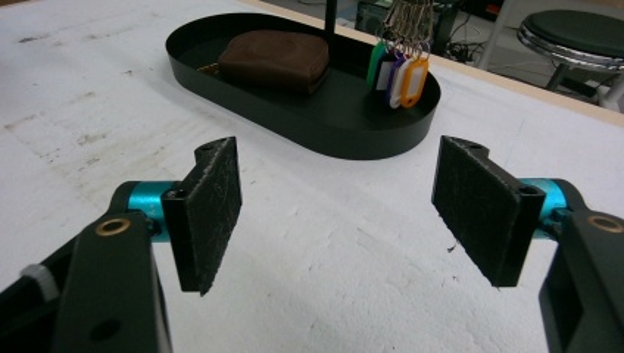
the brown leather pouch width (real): 10.8 cm
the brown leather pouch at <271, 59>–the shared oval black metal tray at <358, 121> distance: 10.8 cm
